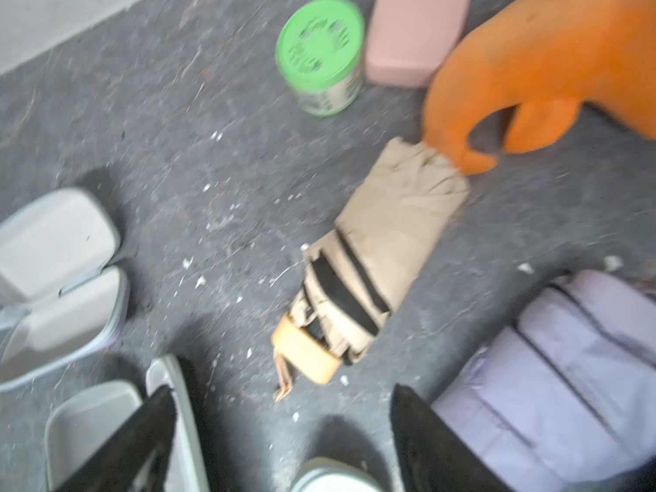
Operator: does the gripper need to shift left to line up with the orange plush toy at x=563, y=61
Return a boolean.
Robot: False
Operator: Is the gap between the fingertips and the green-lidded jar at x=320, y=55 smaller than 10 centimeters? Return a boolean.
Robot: False
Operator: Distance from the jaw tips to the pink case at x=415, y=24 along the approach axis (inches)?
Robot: 8.0 inches
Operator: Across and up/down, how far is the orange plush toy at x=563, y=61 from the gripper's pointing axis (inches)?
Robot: 6.2 inches to the right and 3.7 inches up
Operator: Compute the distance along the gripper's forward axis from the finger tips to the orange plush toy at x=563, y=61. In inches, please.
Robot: 5.1 inches
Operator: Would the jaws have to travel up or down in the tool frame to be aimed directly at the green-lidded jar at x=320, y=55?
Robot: Up
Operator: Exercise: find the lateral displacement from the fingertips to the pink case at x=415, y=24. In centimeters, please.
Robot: 9.4 centimeters to the right
